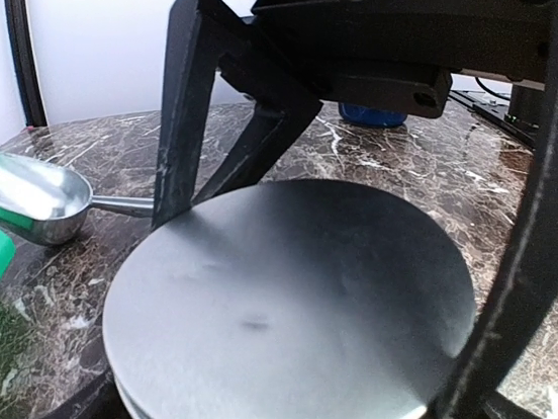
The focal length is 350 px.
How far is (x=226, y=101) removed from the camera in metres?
0.54

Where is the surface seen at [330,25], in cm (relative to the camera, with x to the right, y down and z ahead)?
(1.5, -5.5, 9.3)

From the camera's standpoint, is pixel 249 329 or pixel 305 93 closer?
pixel 249 329

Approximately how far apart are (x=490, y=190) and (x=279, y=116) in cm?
20.5

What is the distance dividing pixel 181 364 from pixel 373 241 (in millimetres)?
49

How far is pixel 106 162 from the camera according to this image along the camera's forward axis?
316 mm

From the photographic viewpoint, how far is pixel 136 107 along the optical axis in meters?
0.55

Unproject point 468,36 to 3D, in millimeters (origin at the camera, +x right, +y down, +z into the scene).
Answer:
(47, -42, 69)

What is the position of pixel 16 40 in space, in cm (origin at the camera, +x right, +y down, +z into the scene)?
(-46.8, -29.6, 44.3)

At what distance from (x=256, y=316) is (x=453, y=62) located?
0.272 feet

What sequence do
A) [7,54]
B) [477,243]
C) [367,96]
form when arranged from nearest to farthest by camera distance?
[367,96], [477,243], [7,54]

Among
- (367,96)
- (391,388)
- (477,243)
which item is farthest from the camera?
(477,243)

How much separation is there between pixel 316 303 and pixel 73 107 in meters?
0.65

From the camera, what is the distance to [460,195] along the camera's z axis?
0.24 meters

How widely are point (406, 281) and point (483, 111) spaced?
0.45 meters

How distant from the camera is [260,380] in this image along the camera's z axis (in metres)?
0.05

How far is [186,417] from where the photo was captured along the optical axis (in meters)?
0.05

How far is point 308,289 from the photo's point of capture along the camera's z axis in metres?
0.07

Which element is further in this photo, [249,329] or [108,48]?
[108,48]

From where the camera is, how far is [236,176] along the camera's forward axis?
0.12 metres

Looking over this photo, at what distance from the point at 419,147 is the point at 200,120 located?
0.899 ft

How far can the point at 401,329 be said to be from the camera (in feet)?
0.19

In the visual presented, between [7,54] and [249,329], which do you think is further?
[7,54]
